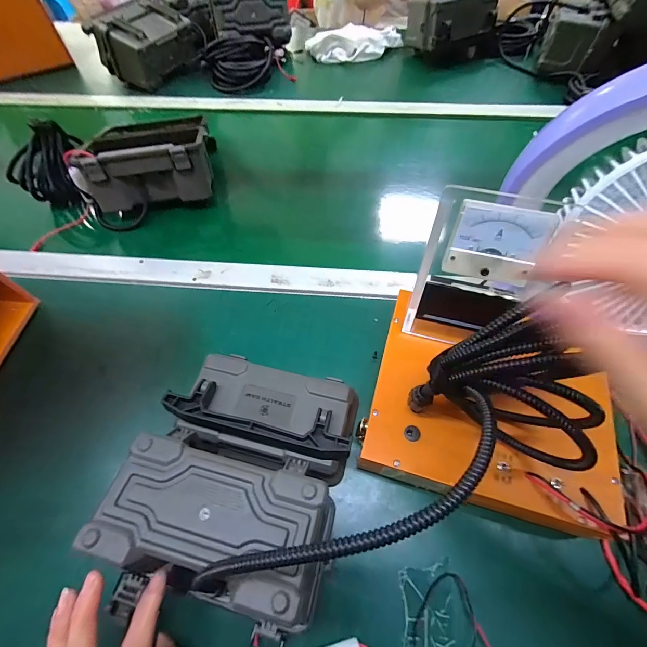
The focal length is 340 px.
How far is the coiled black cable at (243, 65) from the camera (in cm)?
73.3
